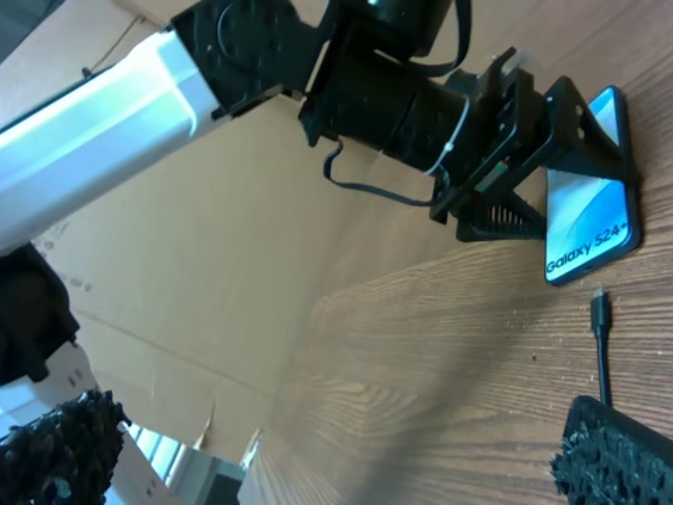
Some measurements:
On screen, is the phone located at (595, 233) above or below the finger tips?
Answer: Above
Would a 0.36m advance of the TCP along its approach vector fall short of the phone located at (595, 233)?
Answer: Nope
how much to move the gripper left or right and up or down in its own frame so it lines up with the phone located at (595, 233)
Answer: 0.161m to the right, 0.041m down
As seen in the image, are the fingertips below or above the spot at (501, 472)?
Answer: Above
